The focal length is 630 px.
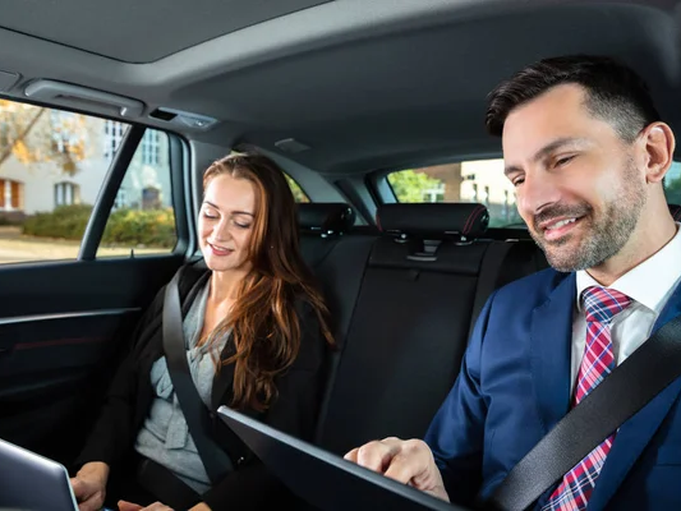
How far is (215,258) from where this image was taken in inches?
75.1

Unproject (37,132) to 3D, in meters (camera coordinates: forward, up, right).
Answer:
(2.53, 0.50, -1.23)

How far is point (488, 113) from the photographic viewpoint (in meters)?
1.36

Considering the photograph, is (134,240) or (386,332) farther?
(134,240)

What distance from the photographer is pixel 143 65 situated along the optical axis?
2026 mm

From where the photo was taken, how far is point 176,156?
2.79 metres

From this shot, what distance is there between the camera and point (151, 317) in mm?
2084

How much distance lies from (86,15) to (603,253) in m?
1.41

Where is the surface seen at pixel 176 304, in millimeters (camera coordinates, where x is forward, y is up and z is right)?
(2000, -158, -525)

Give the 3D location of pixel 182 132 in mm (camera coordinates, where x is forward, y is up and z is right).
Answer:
(2586, 511, -657)

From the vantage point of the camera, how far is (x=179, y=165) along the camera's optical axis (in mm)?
2809

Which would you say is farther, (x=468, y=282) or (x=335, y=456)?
(x=468, y=282)

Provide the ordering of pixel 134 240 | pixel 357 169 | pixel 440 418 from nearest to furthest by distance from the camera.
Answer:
pixel 440 418 < pixel 134 240 < pixel 357 169

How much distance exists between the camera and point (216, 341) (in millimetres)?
1847

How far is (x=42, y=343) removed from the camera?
2.20 metres

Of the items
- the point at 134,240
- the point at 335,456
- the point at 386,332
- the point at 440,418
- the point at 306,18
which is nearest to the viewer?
the point at 335,456

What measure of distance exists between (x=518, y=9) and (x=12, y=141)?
2013 millimetres

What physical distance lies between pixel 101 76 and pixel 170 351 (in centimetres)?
90

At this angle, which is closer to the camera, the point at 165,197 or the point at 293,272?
the point at 293,272

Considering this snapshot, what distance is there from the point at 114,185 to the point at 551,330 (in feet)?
6.27

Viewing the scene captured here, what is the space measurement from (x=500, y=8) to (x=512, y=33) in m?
0.15

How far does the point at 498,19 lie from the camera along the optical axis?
1583 millimetres

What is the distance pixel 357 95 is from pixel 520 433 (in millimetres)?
1395
